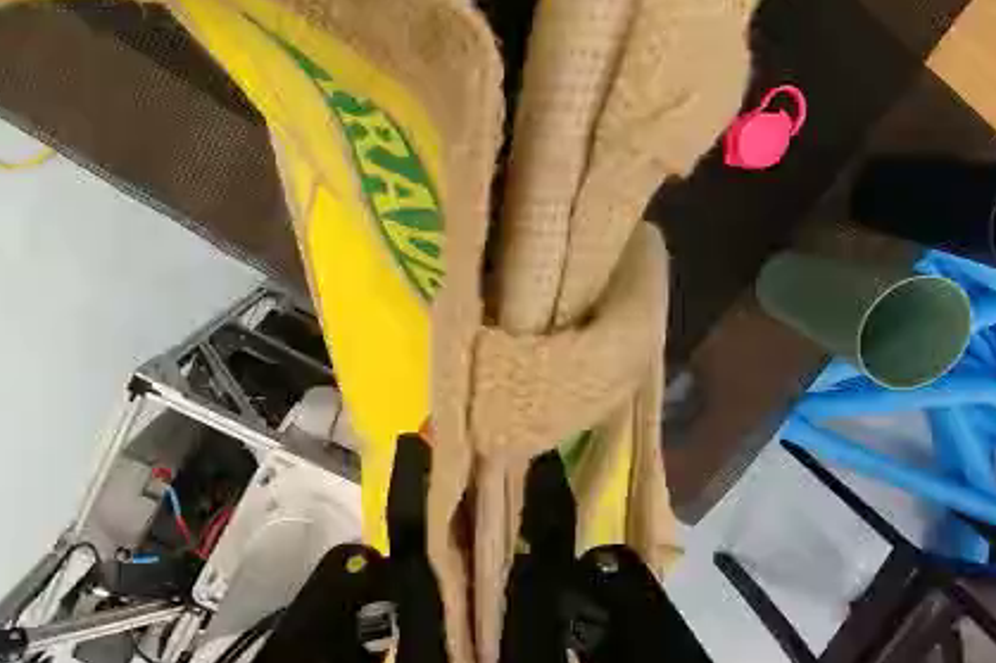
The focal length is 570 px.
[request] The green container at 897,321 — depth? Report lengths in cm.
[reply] 47.2 cm
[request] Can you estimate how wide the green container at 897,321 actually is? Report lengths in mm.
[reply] 77 mm
